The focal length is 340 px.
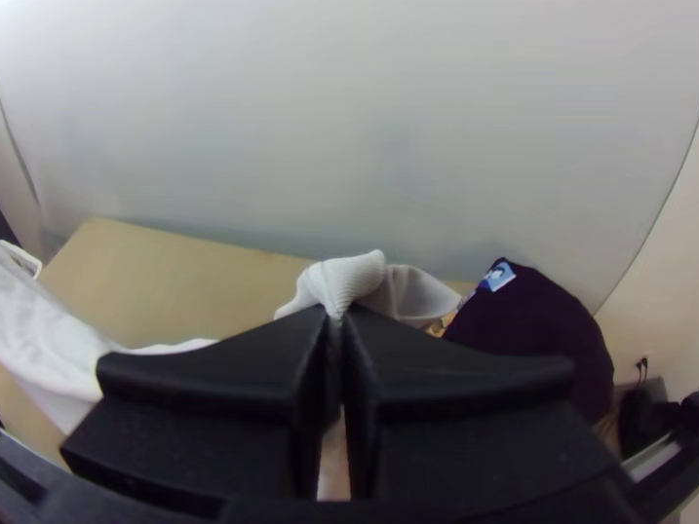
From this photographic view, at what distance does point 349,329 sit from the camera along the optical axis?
7.9 cm

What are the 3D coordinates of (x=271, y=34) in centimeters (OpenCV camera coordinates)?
(-12.1, -35.1, 42.3)

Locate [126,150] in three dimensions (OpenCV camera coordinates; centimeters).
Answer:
(-50.9, -24.0, 60.8)

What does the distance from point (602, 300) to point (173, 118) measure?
45.26 inches

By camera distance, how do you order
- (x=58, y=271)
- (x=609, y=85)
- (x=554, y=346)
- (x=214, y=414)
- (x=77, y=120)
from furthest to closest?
(x=58, y=271) > (x=77, y=120) > (x=609, y=85) > (x=554, y=346) > (x=214, y=414)

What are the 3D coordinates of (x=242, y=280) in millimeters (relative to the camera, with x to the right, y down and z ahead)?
(-212, 39, 645)

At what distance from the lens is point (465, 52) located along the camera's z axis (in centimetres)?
40.8

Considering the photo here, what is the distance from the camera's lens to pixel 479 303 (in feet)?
1.471

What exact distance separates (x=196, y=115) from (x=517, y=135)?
58.2 centimetres

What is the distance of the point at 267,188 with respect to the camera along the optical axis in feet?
2.090

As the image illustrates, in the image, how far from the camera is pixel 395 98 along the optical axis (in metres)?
0.481

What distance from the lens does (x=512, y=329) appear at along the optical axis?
399 millimetres

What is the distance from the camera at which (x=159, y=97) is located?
51.5 centimetres

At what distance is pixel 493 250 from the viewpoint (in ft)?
2.191

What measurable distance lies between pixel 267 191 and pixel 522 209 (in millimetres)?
507

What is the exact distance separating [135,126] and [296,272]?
47.4 cm

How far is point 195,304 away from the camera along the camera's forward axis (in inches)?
23.50

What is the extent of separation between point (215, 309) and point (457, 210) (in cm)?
49.5

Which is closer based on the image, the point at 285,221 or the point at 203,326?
the point at 203,326

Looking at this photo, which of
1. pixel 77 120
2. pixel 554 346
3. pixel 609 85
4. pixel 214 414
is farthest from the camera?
pixel 77 120

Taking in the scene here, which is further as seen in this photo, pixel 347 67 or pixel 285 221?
pixel 285 221

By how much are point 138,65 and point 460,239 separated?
28.98 inches
